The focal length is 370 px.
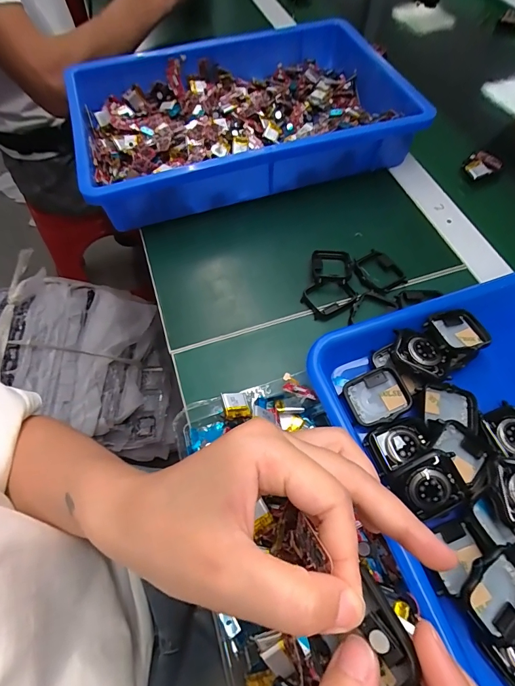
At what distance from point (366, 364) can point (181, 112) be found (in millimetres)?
390

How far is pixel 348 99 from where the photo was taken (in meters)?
0.460

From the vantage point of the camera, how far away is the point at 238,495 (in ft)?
0.464

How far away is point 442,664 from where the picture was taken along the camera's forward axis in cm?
11.6

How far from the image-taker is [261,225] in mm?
408

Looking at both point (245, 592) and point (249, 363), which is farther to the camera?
point (249, 363)

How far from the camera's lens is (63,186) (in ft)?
2.713

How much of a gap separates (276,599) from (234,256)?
1.079 feet

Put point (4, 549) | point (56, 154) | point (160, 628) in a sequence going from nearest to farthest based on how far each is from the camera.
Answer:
point (4, 549) → point (160, 628) → point (56, 154)

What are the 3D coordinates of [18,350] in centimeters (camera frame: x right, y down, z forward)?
(-42.9, 1.3, 65.6)

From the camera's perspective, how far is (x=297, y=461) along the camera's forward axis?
147 millimetres

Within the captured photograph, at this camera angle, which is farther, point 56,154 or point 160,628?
point 56,154

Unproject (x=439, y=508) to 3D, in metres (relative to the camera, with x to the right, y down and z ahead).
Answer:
(0.113, 0.103, 0.228)

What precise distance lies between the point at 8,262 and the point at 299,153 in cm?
128.5

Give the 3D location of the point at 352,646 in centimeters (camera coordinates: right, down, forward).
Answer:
(3.4, 10.9, 13.1)

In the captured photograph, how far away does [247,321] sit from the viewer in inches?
12.94

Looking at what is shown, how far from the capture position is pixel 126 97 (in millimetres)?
493

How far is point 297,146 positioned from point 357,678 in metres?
0.373

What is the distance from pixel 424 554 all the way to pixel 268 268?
284mm

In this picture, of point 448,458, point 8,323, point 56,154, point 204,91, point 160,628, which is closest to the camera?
point 448,458

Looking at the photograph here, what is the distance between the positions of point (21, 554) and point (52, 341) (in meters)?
0.561

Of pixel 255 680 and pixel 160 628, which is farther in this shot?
pixel 160 628

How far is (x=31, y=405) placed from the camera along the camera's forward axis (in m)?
0.286
